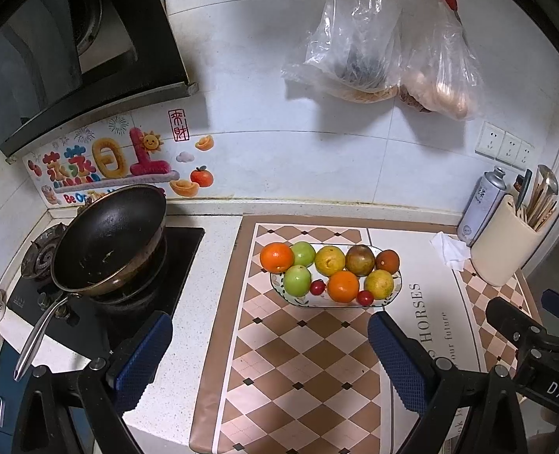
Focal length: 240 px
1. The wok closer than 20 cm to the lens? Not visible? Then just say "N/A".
No.
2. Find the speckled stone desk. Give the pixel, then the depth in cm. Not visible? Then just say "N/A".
205,274, 49.7 cm
